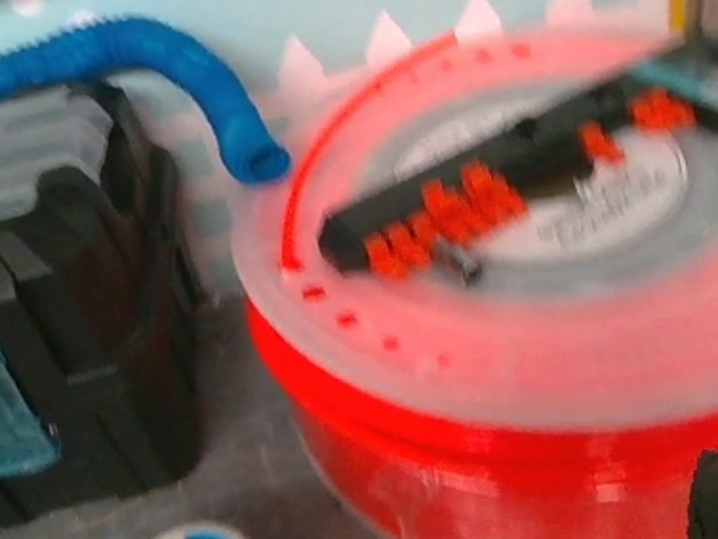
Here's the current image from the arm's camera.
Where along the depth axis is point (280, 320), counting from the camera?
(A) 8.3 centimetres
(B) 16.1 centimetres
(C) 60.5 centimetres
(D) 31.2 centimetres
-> (D)
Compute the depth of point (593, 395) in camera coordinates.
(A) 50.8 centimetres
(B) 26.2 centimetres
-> (B)
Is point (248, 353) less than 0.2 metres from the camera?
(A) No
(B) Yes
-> (A)
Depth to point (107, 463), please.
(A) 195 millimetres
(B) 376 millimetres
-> (B)
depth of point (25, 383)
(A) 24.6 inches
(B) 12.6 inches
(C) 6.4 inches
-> (B)
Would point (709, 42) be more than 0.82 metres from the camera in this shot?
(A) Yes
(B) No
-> (B)
